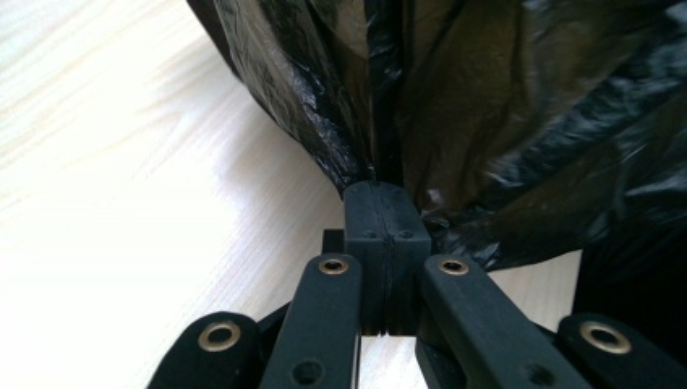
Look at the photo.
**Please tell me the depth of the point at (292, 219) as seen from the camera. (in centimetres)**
18.2 cm

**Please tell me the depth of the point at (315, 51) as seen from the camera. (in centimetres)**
10.4 cm

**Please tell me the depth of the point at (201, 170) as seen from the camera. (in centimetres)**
19.2 cm

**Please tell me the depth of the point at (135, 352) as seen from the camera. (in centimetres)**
14.2 cm

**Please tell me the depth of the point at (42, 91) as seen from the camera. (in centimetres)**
21.0 cm

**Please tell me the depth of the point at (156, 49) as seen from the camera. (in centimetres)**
24.1 cm

